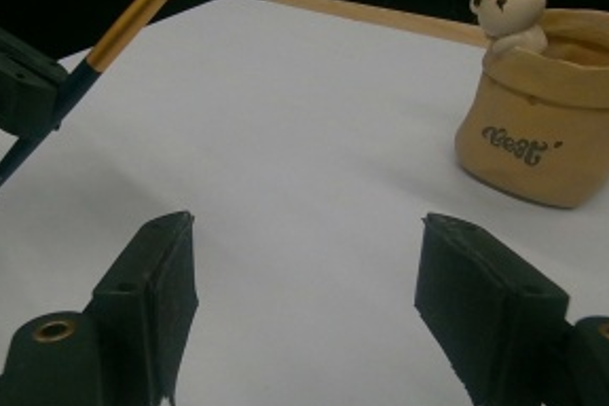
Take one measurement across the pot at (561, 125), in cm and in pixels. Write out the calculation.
True span ≈ 10.2 cm
Edge pixels: (528, 199), (597, 10)
Span in pixels = √((597 - 528)² + (199 - 10)²) = 201 px
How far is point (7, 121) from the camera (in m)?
0.163
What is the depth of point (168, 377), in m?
0.080
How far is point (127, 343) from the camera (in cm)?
7.2
